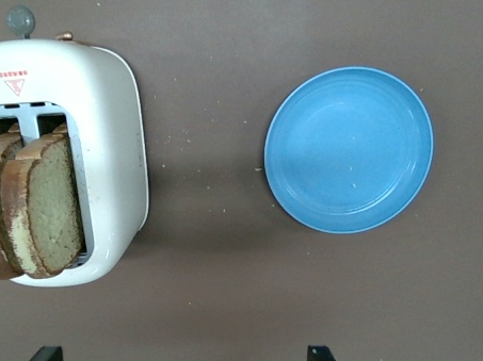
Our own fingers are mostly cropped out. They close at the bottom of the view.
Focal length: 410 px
The remaining forward travel before the fingers are even with the blue plate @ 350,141 is 34.6 cm.
Horizontally, the blue plate is offset from the gripper to the right.
To face the bread slice @ 42,214 head-on, the hand should translate 11.9 cm to the left and 3.7 cm up.
The planar move that aligns the end effector with the grey knob is 14.8 cm to the left and 19.4 cm up.
Relative to the jaws, the side-to-side position of the white toaster is 13.1 cm to the left.
